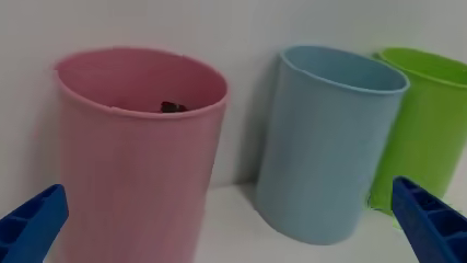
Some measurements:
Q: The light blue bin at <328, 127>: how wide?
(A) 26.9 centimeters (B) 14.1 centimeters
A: B
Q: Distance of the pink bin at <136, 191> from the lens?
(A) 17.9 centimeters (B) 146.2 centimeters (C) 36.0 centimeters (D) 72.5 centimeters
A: C
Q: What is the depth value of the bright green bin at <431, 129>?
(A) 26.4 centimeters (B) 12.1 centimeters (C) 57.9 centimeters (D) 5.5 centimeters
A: C
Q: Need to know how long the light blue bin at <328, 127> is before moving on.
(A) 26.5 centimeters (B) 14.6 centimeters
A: A
